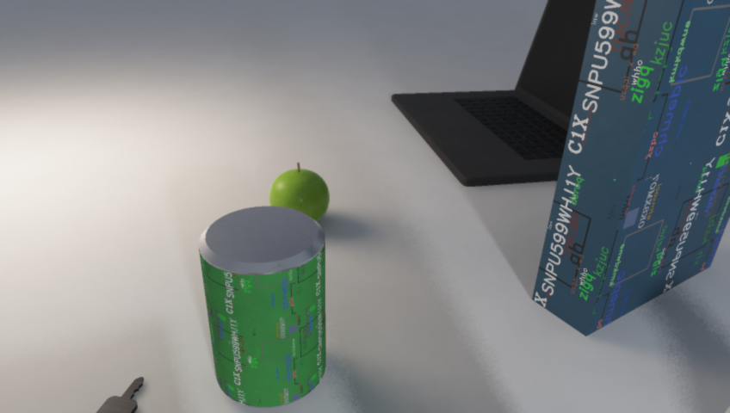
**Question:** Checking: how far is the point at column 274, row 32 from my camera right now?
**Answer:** approximately 145.7 centimetres

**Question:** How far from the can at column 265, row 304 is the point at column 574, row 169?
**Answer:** approximately 23.4 centimetres

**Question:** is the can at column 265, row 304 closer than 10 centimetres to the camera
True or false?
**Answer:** false

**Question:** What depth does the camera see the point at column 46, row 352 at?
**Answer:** approximately 38.2 centimetres

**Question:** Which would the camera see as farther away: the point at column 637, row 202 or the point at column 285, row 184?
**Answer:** the point at column 285, row 184

